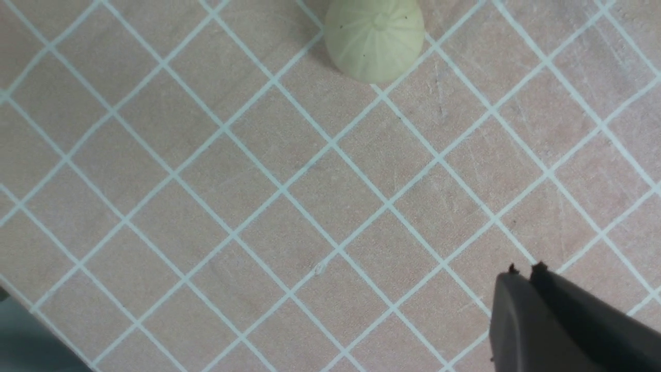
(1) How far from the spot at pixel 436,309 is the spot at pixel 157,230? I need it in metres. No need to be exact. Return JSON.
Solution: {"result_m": 0.17}
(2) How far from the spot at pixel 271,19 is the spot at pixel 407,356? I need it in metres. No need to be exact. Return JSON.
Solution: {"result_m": 0.21}
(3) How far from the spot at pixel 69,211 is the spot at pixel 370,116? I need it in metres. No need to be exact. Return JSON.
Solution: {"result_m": 0.19}
